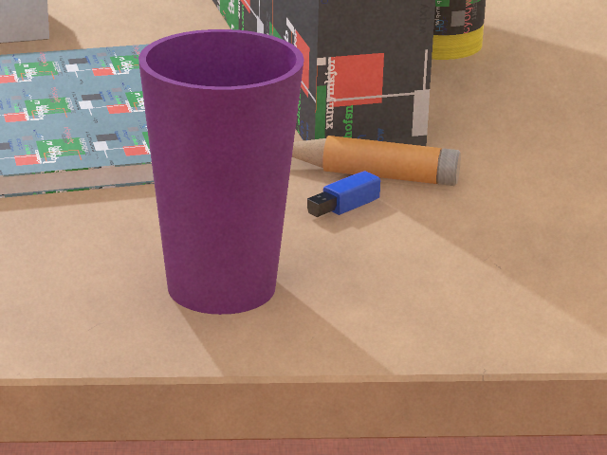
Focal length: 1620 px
Operator: Less than 29 cm between the lens and the cup at column 221, row 161? Answer in JSON.
Robot: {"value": false}
Operator: So how far is the cup at column 221, row 161 from the plug at column 345, row 194? Measure in cm. Answer in JSON.
Robot: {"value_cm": 13.1}
Operator: Is the marker at column 381, row 159 further away from the camera than point column 273, row 175? Answer in JSON.
Robot: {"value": true}
Operator: Please estimate how far the marker at column 381, row 159 lies from point column 237, row 245. Measure in cm. Answer in JSON.
Robot: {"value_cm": 14.9}
